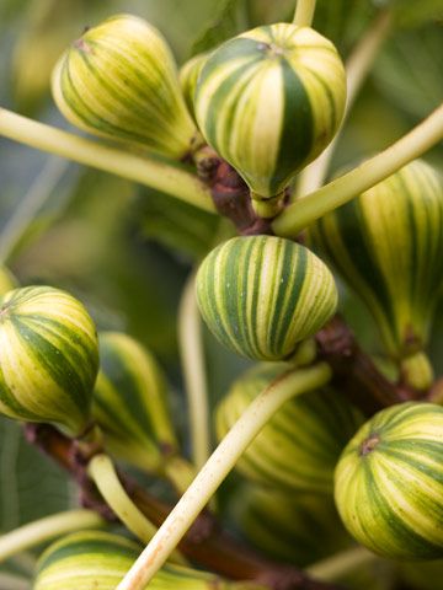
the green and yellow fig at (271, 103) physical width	0.033 m
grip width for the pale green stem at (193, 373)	0.006 m
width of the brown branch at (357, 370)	0.012 m
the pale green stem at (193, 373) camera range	0.496 m
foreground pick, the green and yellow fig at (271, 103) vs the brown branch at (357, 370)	The green and yellow fig
